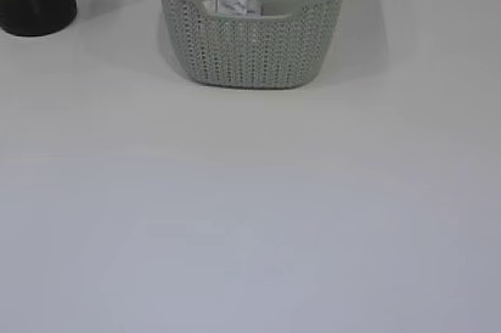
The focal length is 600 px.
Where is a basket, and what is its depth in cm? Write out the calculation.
Location: (252, 41)
Edges: (168, 32), (333, 32)
Apparent size = 333 − 168 = 165 px
Physical size ≈ 13.6 cm
Distance from the camera = focal length × physical size ÷ apparent size = 600 × 13.6 ÷ 165 = 49.5 cm
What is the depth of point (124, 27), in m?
0.587
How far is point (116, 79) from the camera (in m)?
0.535
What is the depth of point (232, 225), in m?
0.427
